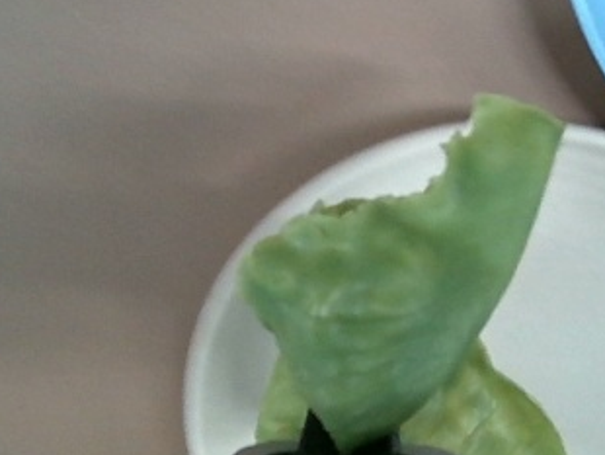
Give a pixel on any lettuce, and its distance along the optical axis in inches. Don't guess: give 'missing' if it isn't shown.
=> column 391, row 299, 5.6 in
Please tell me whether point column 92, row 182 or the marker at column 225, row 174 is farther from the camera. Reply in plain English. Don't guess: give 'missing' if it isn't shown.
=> missing
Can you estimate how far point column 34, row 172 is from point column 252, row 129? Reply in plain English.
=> Estimated: 2.8 in.
